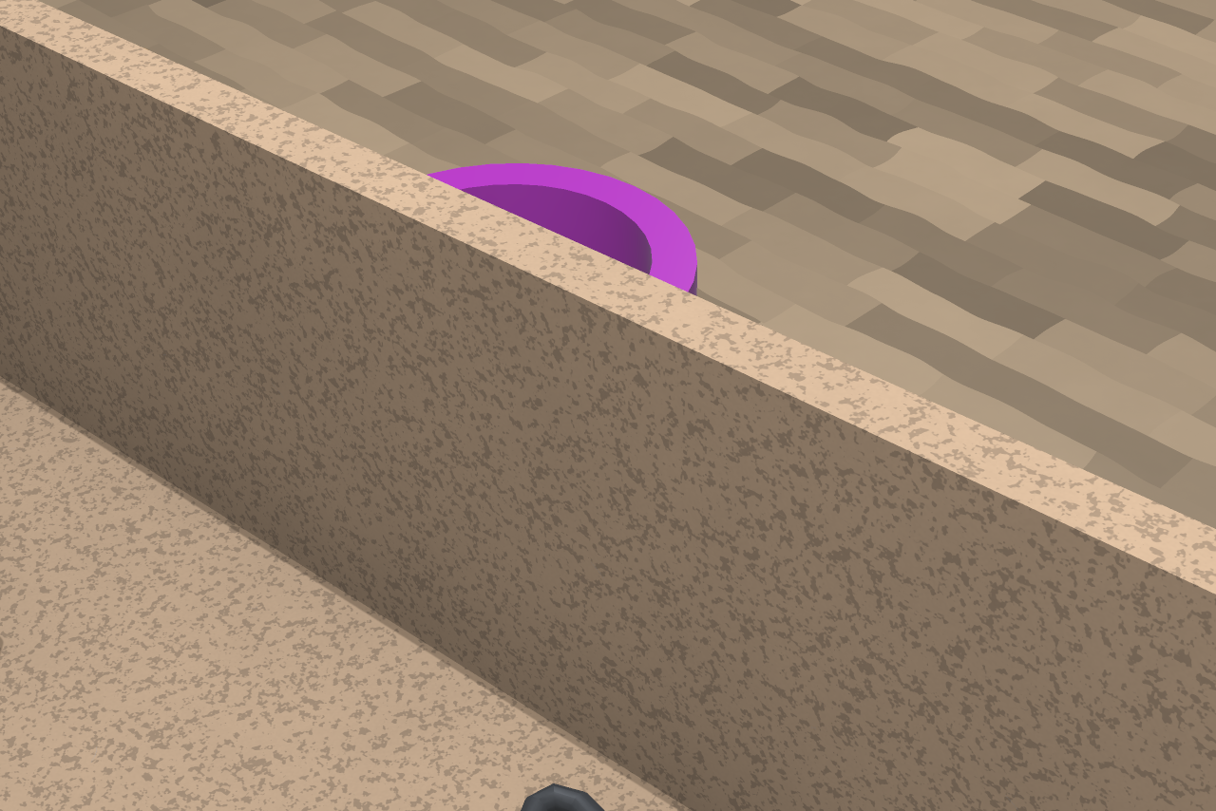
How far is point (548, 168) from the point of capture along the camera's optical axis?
53.7 cm

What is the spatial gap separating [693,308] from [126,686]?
173 millimetres

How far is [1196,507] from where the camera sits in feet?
4.689

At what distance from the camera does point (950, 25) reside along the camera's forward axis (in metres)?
2.071

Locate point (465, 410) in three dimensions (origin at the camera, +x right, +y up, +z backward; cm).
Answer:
(-2.9, -0.1, -39.6)

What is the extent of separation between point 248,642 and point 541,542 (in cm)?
9.1

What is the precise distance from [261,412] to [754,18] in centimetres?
170.8

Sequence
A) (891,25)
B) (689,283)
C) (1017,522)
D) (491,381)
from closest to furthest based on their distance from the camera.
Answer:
(1017,522), (491,381), (689,283), (891,25)

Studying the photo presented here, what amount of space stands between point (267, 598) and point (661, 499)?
13.7cm

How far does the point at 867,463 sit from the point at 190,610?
7.90 inches

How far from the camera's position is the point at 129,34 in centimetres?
208.4

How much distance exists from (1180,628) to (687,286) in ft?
0.700

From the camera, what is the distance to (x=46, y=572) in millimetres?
473

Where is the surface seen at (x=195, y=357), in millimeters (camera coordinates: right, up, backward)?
(-97, 11, -460)

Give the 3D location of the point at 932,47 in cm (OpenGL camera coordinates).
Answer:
(33.6, 37.0, -202.9)

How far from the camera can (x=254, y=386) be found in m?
0.448

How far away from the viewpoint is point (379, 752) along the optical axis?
0.424m

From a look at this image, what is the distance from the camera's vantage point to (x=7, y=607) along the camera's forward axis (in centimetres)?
46.3

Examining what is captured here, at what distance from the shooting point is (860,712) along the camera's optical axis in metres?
0.357

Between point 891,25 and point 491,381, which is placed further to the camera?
point 891,25

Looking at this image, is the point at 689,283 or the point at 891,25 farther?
the point at 891,25

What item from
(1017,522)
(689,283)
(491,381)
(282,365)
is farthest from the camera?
(689,283)

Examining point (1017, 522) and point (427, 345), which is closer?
point (1017, 522)
